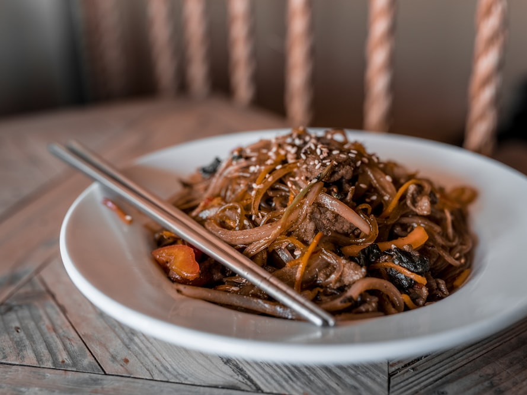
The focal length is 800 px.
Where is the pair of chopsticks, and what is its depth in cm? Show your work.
Position in the image: (188, 228)
Edge pixels: (53, 143), (332, 326)
Size in the image = sqrt((332 - 53)^2 + (326 - 143)^2) = 334 px
Actual size: about 17.4 cm
Distance = focal length * actual size / size in the image = 800 * 17.4 / 334 = 41.7 cm
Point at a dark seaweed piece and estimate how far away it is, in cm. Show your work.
Position in the image: (407, 263)
Edge pixels: (387, 275), (427, 257)
Size in the image = sqrt((427 - 387)^2 + (275 - 257)^2) = 44 px
Actual size: about 2.2 cm
Distance = focal length * actual size / size in the image = 800 * 2.2 / 44 = 40.0 cm
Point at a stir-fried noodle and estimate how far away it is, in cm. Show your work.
Position in the image: (323, 227)
Edge pixels: (159, 230), (472, 239)
Size in the image = sqrt((472 - 159)^2 + (239 - 230)^2) = 313 px
Actual size: about 16.8 cm
Distance = focal length * actual size / size in the image = 800 * 16.8 / 313 = 42.9 cm
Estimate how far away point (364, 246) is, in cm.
41.5
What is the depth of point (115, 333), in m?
0.42
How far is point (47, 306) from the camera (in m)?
0.45
